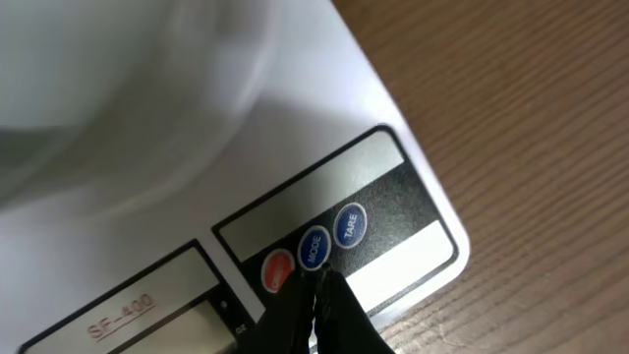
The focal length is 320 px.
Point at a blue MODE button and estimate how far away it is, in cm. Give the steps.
Pixel: (315, 244)
Opposite edges: (314, 226), (314, 269)
Size in the image = 269 - 226 = 43 px
Real size ≈ 1.5 cm
Depth = focal length * real size / size in the image = 320 * 1.5 / 43 = 11.2 cm
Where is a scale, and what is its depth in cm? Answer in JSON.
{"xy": [153, 280], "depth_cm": 10.4}
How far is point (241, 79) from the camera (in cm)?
9.9
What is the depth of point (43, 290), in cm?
10.1
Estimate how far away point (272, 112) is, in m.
0.104
